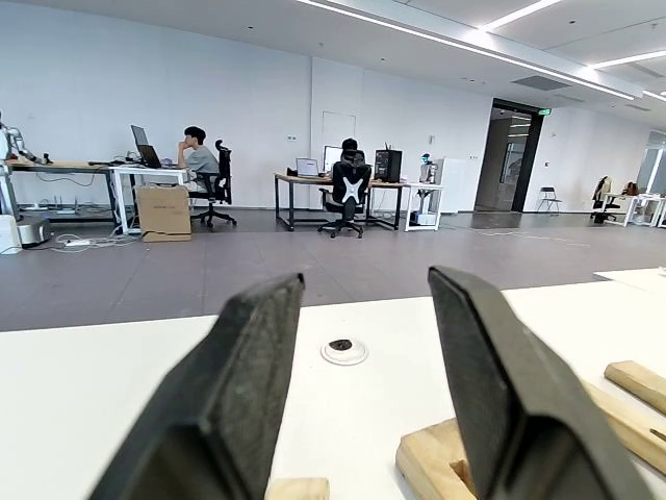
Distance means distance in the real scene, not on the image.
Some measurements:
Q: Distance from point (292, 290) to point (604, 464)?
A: Estimated: 7.0 cm.
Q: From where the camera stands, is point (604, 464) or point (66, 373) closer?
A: It looks like point (604, 464) is nearer.
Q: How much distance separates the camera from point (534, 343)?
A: Somewhere near 6.1 cm.
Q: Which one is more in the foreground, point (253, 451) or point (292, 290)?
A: Point (253, 451).
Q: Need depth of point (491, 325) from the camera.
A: It's about 6.3 cm away.
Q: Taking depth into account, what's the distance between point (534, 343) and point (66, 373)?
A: 44.4 cm or so.
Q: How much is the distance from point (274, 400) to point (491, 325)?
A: Approximately 5.1 cm.
